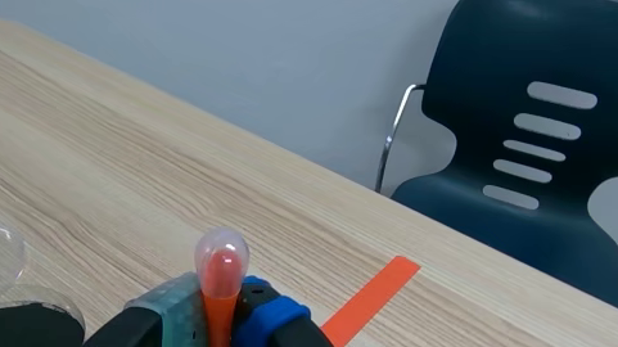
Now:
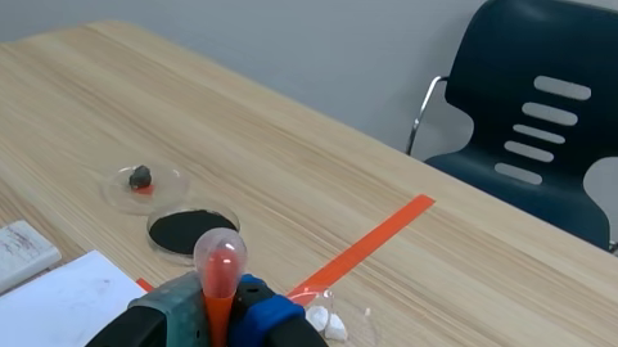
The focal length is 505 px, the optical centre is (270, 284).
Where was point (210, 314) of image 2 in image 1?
moved
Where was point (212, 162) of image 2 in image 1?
[75, 215]
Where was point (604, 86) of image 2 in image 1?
[612, 93]
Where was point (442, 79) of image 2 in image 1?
[418, 87]
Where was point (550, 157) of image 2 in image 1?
[548, 177]
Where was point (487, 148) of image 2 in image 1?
[473, 168]
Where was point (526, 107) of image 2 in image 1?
[518, 119]
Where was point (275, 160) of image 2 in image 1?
[176, 207]
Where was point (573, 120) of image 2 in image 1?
[575, 133]
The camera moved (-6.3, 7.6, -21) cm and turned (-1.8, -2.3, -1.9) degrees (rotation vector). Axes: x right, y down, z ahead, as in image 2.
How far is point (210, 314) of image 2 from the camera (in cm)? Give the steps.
In image 1: it moved, so can't triangulate
Estimated depth ≈ 11.7 cm
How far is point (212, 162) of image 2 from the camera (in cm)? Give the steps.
In image 1: (75, 215)
Lens distortion: small
Corrected for the turn = (75, 215) rotated by (1.8, 2.3, 1.9) degrees = (100, 194)
Disparity in x = 100 - 212 = -112 px
Pixels from centre = 100 - 270 = -170 px
Depth = (focal length · move right - pixels from centre · move ahead) / disparity = (505 · (-6.3) - (-170) · (-21)) / (-112) = (-3181.5 - 3570) / (-112) = -6751.5 / (-112) = 60.3 cm
